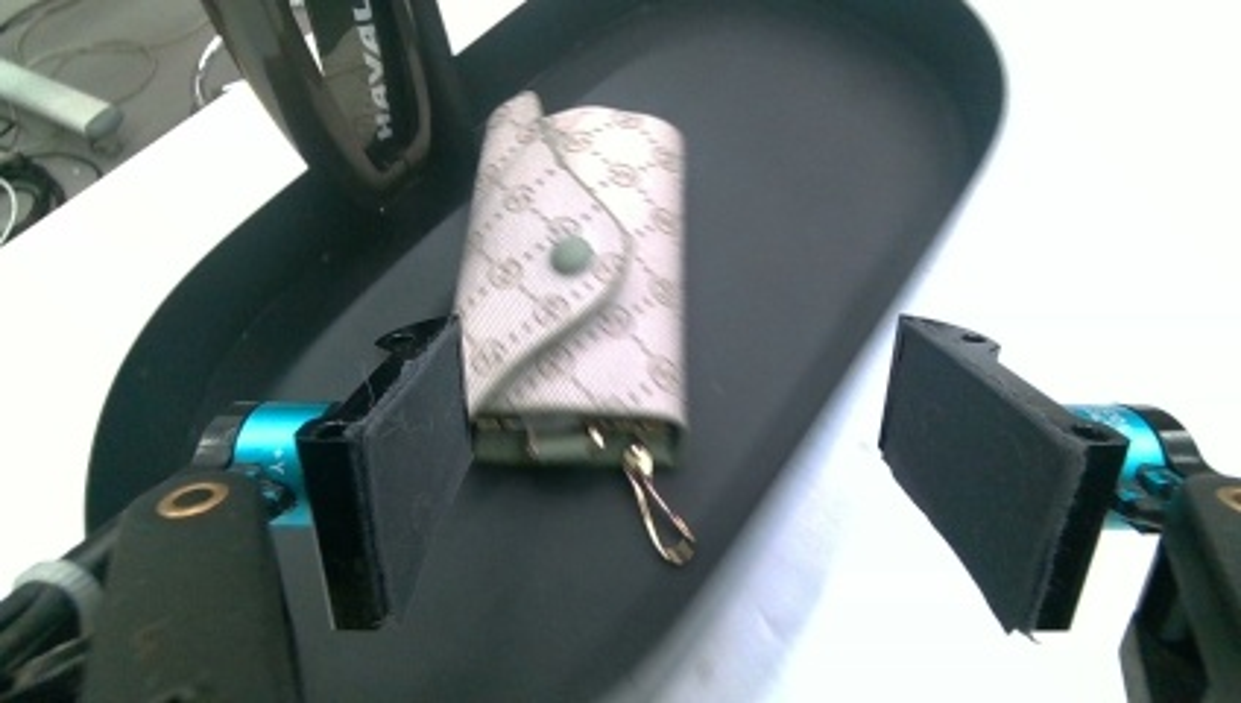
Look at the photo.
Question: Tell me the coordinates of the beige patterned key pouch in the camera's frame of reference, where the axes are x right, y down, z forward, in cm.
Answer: (-1.2, -1.6, 15.6)

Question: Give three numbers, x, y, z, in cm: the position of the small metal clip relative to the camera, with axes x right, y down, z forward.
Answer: (0.5, 2.9, 16.2)

